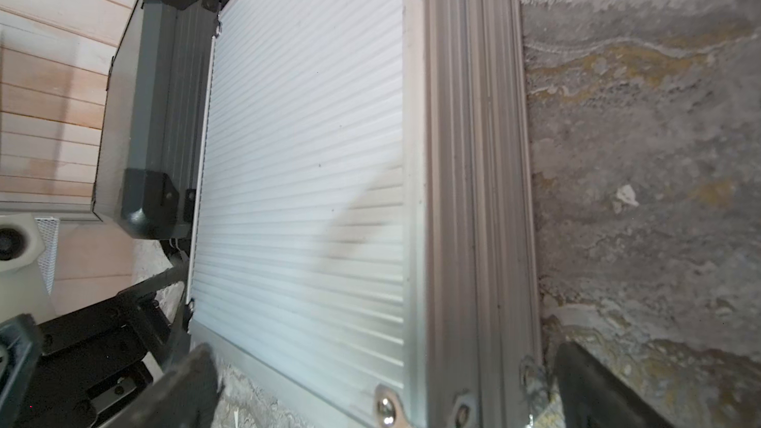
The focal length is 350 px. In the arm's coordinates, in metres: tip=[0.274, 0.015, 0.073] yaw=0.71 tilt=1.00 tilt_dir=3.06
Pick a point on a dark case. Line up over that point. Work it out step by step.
Dark case: at (157, 81)
Spot straight below the gripper: (392, 364)
Gap right in the picture ~ -0.229 m
Gap up in the picture ~ 0.139 m
Picture right, in the arm's axes = (cos(yaw), sin(yaw)) = (cos(0.71), sin(0.71)) = (0.758, 0.652)
Picture up, in the arm's axes = (-sin(yaw), cos(yaw)) = (-0.652, 0.758)
Move = gap right * picture right + gap up * picture up = -0.229 * (0.758, 0.652) + 0.139 * (-0.652, 0.758) = (-0.264, -0.044) m
Goal = tip + move = (0.274, 0.015) + (-0.264, -0.044) = (0.010, -0.029) m
Distance to move = sqrt((-0.264)**2 + (-0.044)**2) = 0.268 m
Lined up to begin with (within 0.02 m)? 0.268 >= 0.02, so no
